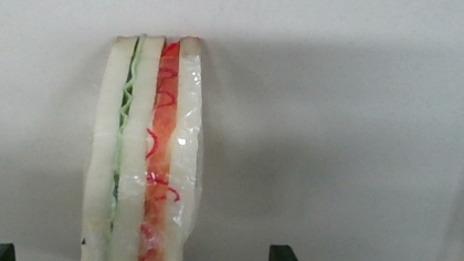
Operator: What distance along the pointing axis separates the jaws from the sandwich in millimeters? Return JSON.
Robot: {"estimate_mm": 16}
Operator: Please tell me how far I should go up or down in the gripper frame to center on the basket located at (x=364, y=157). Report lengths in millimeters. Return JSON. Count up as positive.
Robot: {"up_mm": null}
